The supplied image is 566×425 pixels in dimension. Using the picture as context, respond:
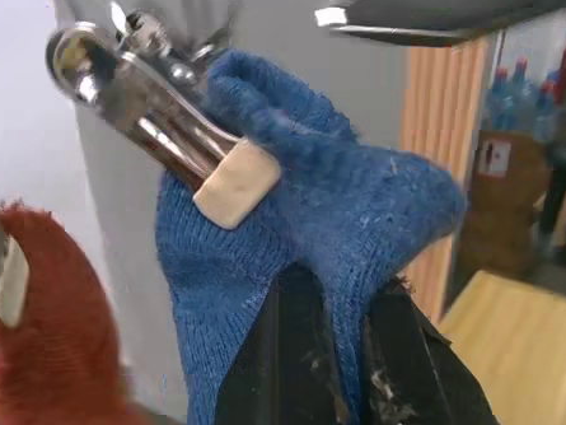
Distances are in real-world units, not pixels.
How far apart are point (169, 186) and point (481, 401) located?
0.237 ft

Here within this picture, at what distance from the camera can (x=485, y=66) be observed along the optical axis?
315 millimetres

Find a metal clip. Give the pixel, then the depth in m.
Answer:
[157,118], 0.102 m

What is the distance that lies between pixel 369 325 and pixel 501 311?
1.219ft

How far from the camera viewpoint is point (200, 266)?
0.106 m

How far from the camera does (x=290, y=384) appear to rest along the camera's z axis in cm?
6.1

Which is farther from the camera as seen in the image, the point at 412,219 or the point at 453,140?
the point at 453,140

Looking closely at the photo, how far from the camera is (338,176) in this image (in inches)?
3.48

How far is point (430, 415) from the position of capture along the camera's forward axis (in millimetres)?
59

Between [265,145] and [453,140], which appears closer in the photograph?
[265,145]

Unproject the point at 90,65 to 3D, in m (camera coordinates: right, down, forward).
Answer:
(-0.041, -0.031, 0.106)

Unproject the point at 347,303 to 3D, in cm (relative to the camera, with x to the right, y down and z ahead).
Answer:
(0.9, 1.3, 7.1)

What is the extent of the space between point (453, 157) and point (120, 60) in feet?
0.936

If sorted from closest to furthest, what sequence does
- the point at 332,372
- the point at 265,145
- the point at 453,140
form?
1. the point at 332,372
2. the point at 265,145
3. the point at 453,140

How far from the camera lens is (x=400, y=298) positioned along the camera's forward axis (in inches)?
2.93

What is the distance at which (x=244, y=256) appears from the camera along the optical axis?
0.100 metres

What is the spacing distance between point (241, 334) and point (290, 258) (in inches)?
0.70

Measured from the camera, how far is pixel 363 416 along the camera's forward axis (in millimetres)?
65
